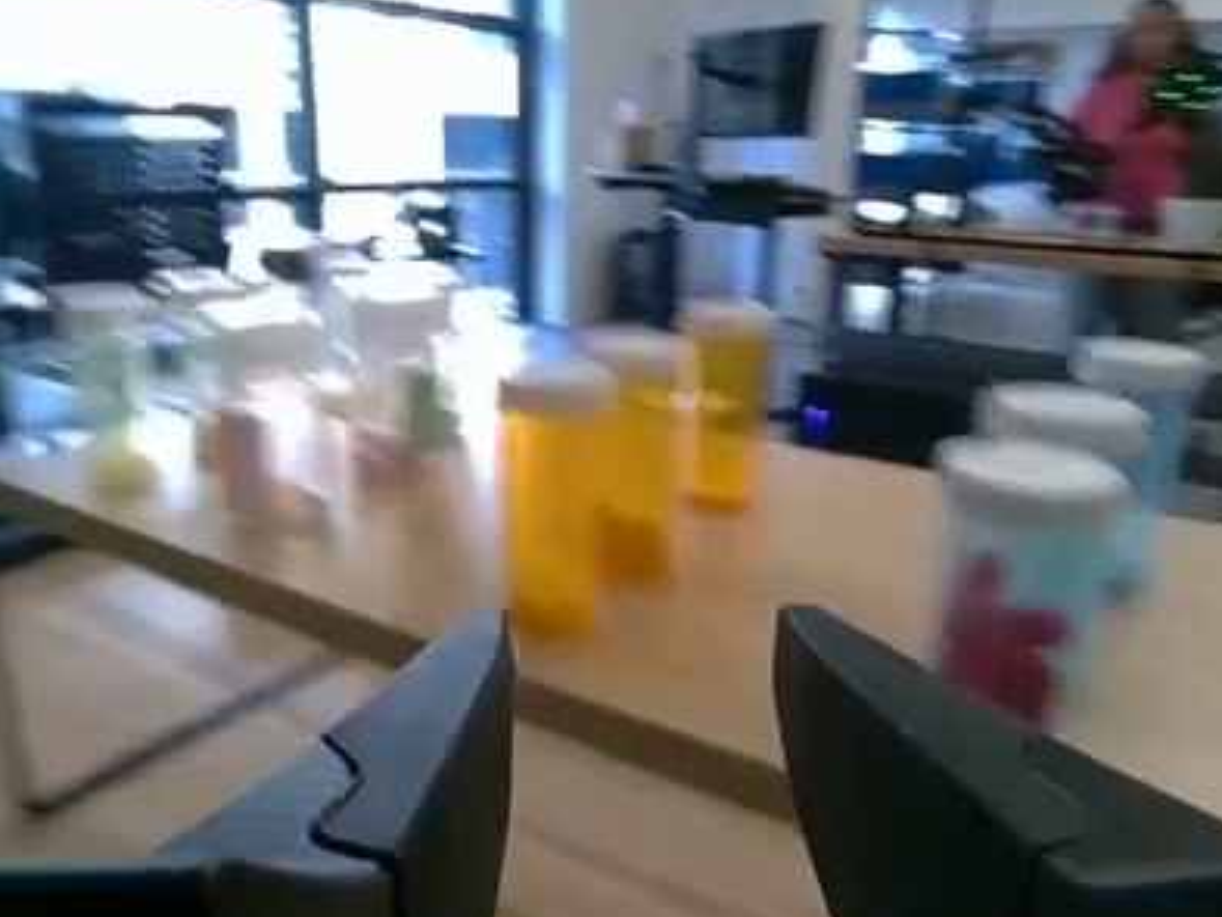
> Before I do anything, I need to know how wide the yellow medicine bottle located at <555, 396> is. (Unit: mm)
20
> So how long's the yellow medicine bottle located at <555, 396> in mm?
62
> What's the range from the camera to the white cap located at <1018, 483> in mm?
150
